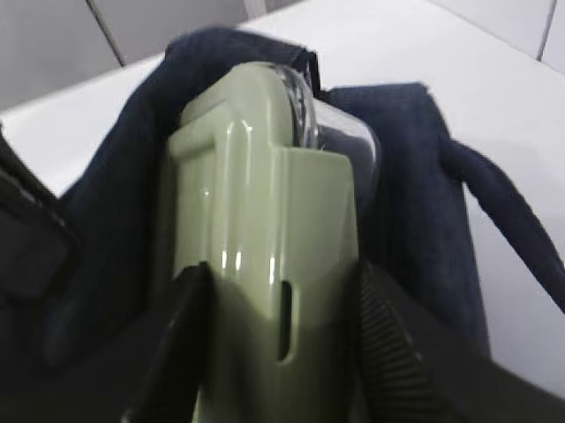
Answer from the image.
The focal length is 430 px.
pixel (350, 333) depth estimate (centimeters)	11
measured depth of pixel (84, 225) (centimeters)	13
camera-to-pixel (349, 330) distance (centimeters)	10
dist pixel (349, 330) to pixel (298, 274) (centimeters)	2
